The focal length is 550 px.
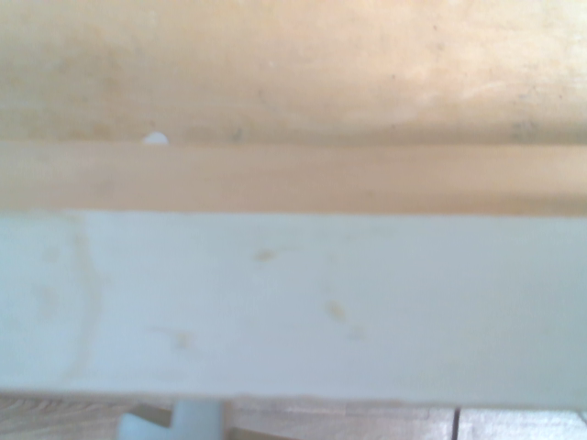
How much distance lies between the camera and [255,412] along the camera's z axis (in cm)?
86.8

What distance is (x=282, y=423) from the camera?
86.3cm

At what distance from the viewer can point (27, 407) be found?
0.892m

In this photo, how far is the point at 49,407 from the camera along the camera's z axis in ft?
2.918

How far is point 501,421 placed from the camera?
85.2 cm

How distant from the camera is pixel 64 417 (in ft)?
2.904
